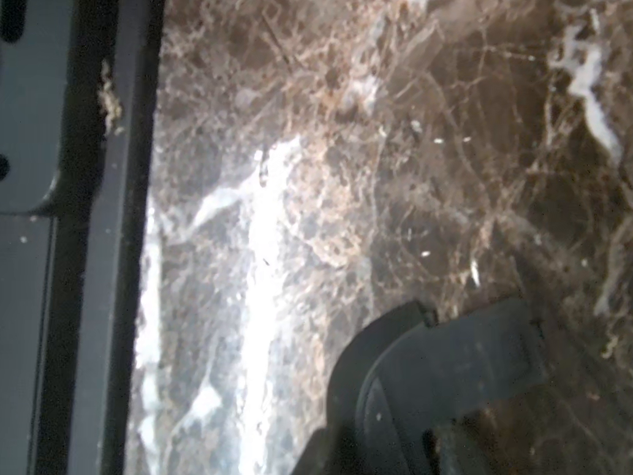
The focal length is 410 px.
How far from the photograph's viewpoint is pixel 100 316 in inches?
4.49

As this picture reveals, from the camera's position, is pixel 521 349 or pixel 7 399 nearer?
pixel 521 349

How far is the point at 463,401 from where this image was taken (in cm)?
9.0

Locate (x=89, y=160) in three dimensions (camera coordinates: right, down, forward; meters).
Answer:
(-0.053, -0.018, 0.111)

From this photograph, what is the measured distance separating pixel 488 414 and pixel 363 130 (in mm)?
71

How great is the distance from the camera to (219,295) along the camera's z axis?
0.356 feet

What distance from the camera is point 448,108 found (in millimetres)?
96

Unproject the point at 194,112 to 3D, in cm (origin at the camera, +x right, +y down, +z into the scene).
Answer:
(-2.9, -3.0, 11.0)

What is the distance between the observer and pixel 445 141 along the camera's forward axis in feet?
0.316

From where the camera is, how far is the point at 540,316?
0.091 meters

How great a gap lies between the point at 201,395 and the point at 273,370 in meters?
0.019

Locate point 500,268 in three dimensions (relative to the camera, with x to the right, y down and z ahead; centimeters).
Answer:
(4.5, 0.7, 9.3)

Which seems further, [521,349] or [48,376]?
[48,376]

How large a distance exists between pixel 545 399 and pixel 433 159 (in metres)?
0.060

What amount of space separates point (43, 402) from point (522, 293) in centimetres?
12.0

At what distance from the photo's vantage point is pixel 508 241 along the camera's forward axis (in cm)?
9.3

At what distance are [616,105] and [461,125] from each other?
3.8cm

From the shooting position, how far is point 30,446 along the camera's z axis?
0.386 feet

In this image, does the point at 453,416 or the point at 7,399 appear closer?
the point at 453,416

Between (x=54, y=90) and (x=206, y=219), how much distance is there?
4.2 centimetres

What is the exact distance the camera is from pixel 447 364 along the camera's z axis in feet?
0.298
